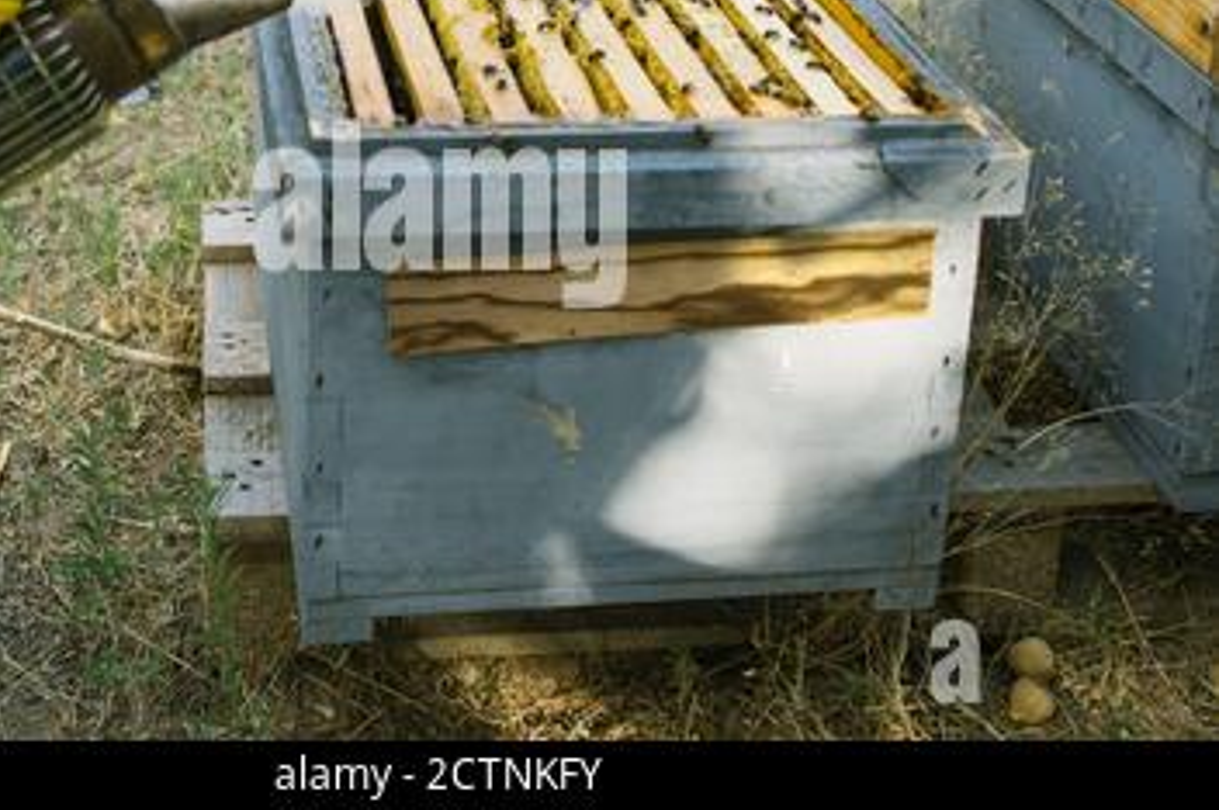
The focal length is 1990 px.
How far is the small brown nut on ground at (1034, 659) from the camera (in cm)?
300.8
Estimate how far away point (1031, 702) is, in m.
2.939
